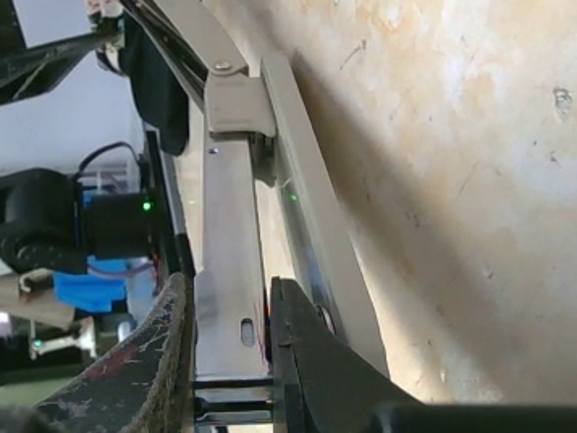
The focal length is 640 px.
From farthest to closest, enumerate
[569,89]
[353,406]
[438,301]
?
1. [438,301]
2. [569,89]
3. [353,406]

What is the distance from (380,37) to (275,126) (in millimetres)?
46

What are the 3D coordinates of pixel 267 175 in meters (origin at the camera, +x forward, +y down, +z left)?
(0.199, -0.013, 0.007)

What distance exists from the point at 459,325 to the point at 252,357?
1.83 inches

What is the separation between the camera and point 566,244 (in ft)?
0.354

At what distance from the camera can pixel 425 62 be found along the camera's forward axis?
0.145 metres

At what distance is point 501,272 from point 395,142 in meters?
0.049

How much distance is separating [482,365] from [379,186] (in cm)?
5.8

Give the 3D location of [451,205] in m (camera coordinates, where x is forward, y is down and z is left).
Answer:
(0.140, -0.002, -0.036)

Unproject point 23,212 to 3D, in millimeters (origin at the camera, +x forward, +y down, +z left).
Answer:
(525, -3, 224)

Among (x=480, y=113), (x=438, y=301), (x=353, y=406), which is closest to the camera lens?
(x=353, y=406)

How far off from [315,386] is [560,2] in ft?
0.242

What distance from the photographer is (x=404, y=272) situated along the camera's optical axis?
163mm

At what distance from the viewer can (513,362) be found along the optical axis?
124mm

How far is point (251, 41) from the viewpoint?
28.2cm

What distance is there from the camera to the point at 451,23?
0.440 feet

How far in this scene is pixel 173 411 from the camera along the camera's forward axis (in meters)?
0.074

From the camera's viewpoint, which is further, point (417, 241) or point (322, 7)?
point (322, 7)

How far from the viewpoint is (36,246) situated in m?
0.522

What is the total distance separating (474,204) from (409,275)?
1.33 inches

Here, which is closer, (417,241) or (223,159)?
(417,241)

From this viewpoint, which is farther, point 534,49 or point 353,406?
point 534,49

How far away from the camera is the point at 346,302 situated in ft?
0.451
